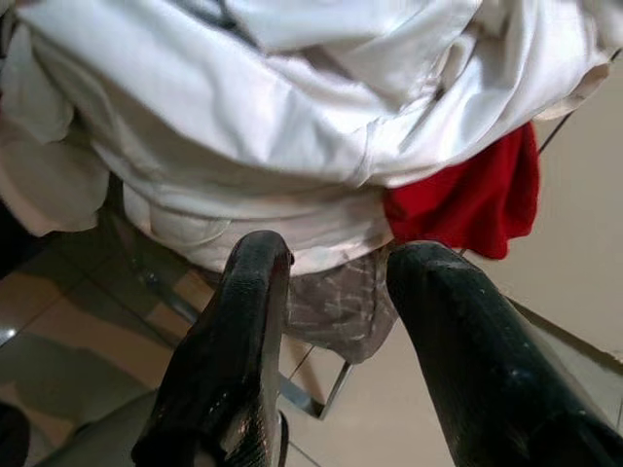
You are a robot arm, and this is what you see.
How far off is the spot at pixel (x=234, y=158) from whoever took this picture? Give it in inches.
7.8 inches

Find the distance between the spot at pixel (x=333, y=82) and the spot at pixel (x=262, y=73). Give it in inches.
1.3 inches

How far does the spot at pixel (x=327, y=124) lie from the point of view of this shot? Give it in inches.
6.9 inches

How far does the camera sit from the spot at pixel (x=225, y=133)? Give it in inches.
7.5 inches

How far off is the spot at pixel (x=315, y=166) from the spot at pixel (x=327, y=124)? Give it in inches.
0.8 inches

